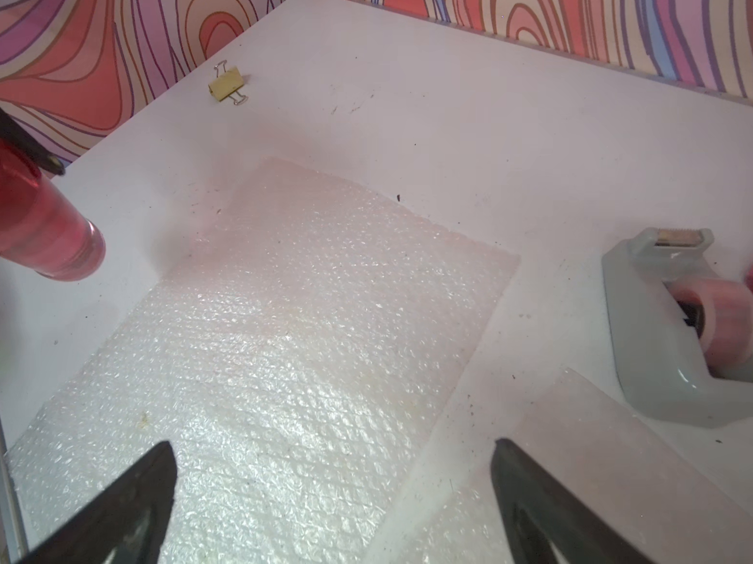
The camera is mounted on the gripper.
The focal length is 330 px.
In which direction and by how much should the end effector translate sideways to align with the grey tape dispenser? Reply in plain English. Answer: The side offset from the fingertips to the grey tape dispenser works out to 7.9 inches to the right.
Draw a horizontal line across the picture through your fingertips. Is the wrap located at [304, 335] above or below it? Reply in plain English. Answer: The wrap located at [304, 335] appears above the fingertips in the picture.
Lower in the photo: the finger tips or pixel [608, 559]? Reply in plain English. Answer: In the photo, pixel [608, 559] appears lower than the finger tips.
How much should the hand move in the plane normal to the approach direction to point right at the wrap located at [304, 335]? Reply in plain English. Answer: To line the gripper up with the wrap located at [304, 335] in its own frame, it should move 1.3 inches to the left and 3.6 inches down.
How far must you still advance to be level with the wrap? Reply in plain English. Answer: Along where the gripper points, the separation between its tips and the wrap is 7.1 inches.
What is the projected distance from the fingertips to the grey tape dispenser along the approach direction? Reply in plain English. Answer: The gripper's remaining advance to be level with the grey tape dispenser is 3.9 inches.
